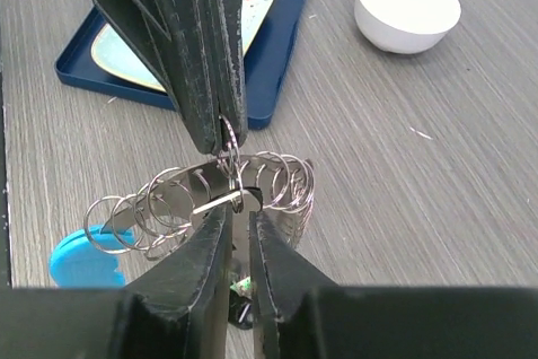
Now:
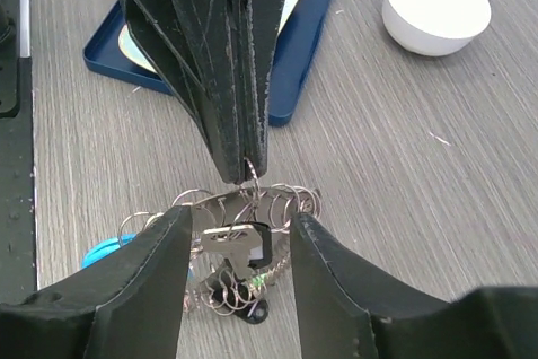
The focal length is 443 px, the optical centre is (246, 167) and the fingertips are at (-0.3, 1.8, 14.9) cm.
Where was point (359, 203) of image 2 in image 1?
[345, 201]
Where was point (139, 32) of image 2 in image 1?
out of view
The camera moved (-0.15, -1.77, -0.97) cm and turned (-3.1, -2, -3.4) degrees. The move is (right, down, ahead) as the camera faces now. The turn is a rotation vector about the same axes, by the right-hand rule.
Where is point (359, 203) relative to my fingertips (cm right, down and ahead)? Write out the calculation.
In image 1: (345, 201)
Lens distortion: small
With the camera's turn undone = (345, 201) rotated by (3.1, 2, 3.4) degrees = (360, 183)
Parallax in y = 183 - 203 = -20 px
Pixels from centre = 183 - 167 = 16 px
Depth = (focal length * move down - pixels from centre * move ahead) / parallax = (443 * (-1.77) - 16 * (-0.97)) / (-20) = (-784.11 - (-15.52)) / (-20) = -768.59 / (-20) = 38.4 cm
Right of the camera = (x - centre x) * depth / focal length = (359 - 246) * 38.4 / 443 = 9.8 cm
Down from the camera = (y - centre y) * depth / focal length = (203 - 167) * 38.4 / 443 = 3.1 cm
Offset = (right, down, depth) - fingertips = (9.8, 3.1, 38.4) - (-0.3, 1.8, 14.9) = (10.1, 1.3, 23.5) cm
Between the fingers? no
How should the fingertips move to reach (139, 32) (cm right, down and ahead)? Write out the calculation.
In image 1: out of view, so can't triangulate
Depth ≈ 17.4 cm
Right of the camera = (x - centre x) * depth / focal length = (139 - 246) * 17.4 / 443 = -4.2 cm
Down from the camera = (y - centre y) * depth / focal length = (32 - 167) * 17.4 / 443 = -5.3 cm
Offset = (right, down, depth) - fingertips = (-4.2, -5.3, 17.4) - (-0.3, 1.8, 14.9) = (-3.9, -7.1, 2.5) cm
Between the fingers? no
